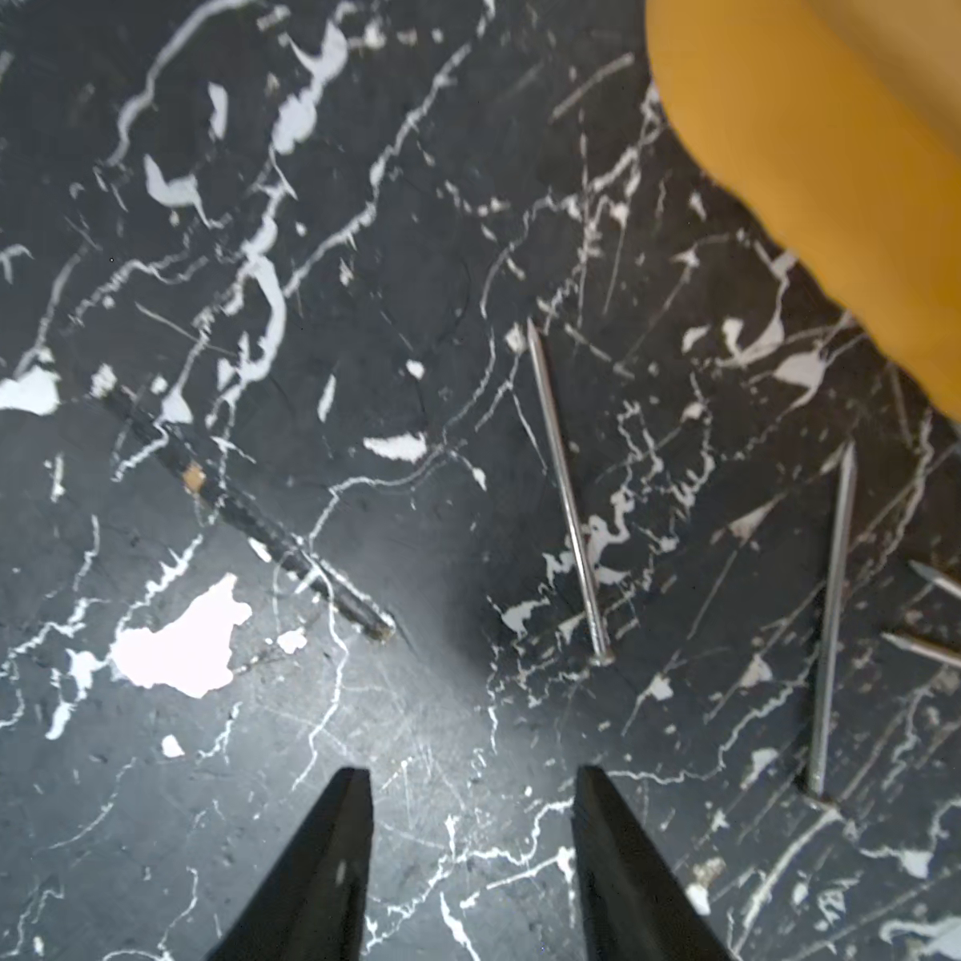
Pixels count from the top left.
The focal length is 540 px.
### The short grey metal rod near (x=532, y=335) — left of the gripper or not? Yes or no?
No.

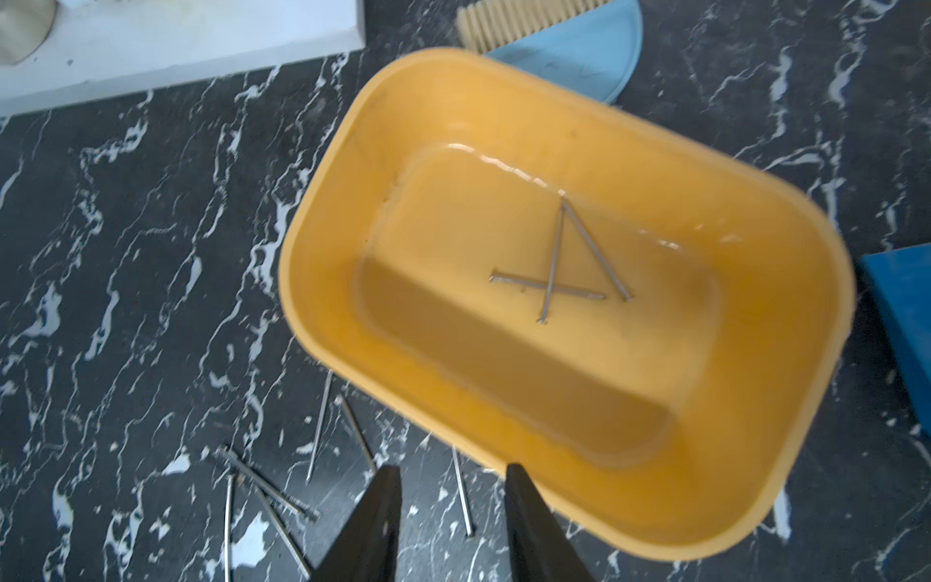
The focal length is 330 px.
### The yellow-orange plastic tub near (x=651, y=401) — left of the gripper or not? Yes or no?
No.

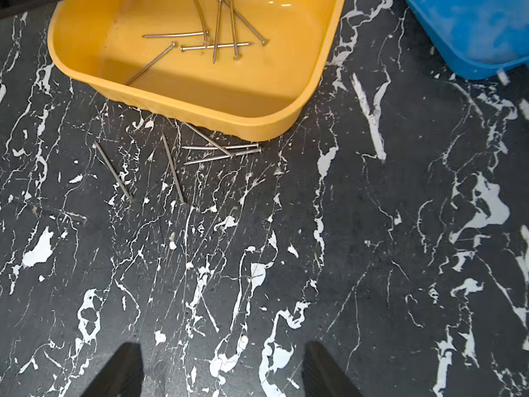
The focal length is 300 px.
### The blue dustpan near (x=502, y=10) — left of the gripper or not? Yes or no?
No.

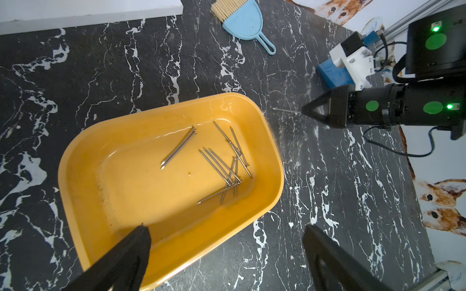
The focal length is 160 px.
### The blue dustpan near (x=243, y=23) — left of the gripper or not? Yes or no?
No.

